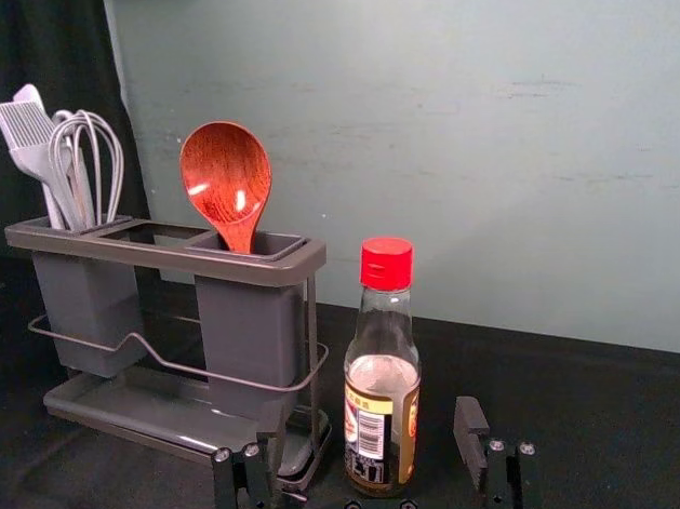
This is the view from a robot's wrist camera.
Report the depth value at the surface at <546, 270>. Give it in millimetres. 757 millimetres
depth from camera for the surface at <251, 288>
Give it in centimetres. 25.0 centimetres
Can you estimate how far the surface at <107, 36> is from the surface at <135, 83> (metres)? 0.098 metres
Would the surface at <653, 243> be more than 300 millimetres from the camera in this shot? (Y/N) Y
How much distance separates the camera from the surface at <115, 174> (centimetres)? 31.9 centimetres
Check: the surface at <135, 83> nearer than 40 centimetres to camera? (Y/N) N
